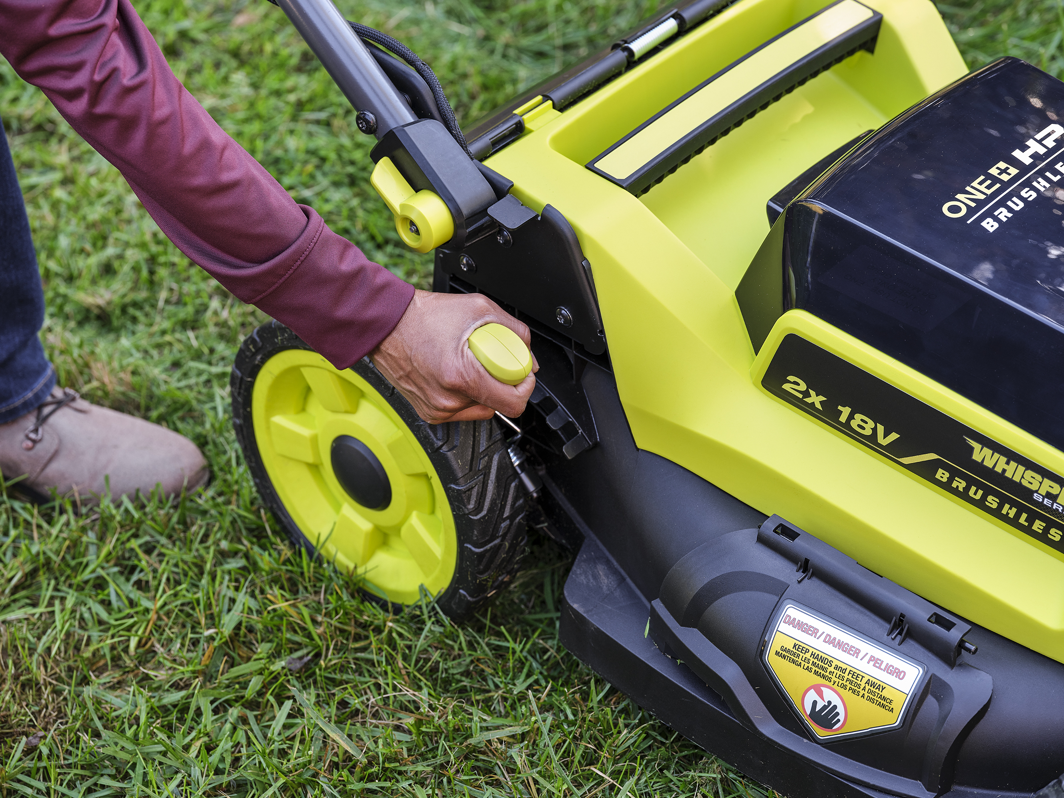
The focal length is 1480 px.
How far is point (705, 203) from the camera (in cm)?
98.2
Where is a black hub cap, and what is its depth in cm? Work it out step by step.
Position in the image: (361, 473)
Edges: (337, 437), (383, 509)
Apparent size = sqrt((383 - 337)^2 + (509 - 437)^2) = 85 px
True size: about 5.9 cm
Distance = focal length * true size / apparent size = 1480 * 5.9 / 85 = 102.7 cm
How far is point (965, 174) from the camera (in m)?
0.876
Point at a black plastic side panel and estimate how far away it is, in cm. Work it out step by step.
Position in the image: (534, 273)
Edges: (477, 239), (600, 316)
Apparent size = sqrt((600 - 477)^2 + (316 - 239)^2) = 145 px
True size: about 9.1 cm
Distance = focal length * true size / apparent size = 1480 * 9.1 / 145 = 92.9 cm
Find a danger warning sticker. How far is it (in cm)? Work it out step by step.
Position in the image: (838, 675)
Edges: (768, 634), (905, 713)
Apparent size = sqrt((905 - 768)^2 + (713 - 634)^2) = 158 px
True size: about 8.9 cm
Distance = focal length * true size / apparent size = 1480 * 8.9 / 158 = 83.4 cm
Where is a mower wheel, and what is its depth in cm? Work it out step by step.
Position in the image: (377, 477)
Edges: (234, 368), (511, 577)
Apparent size = sqrt((511 - 234)^2 + (577 - 368)^2) = 347 px
True size: about 24.1 cm
Distance = focal length * true size / apparent size = 1480 * 24.1 / 347 = 102.8 cm
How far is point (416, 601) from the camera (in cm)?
106.9
